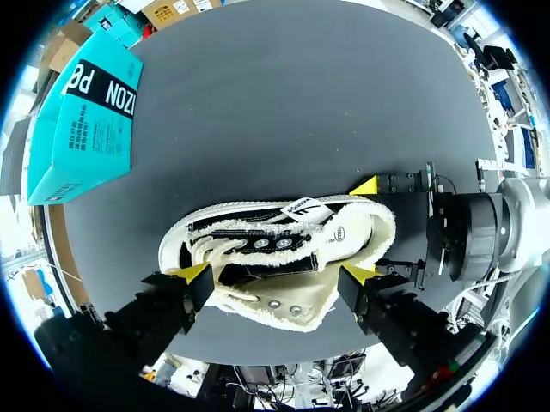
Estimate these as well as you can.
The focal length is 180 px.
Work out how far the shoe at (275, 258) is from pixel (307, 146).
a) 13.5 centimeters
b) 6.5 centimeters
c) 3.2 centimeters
a
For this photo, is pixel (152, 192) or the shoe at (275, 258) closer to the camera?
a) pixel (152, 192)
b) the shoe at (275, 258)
b
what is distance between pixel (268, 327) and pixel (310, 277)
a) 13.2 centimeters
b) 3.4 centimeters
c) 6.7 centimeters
a
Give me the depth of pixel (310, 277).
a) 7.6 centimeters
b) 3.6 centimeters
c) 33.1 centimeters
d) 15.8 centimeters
d
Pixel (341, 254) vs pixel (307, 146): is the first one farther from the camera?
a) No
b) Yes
a
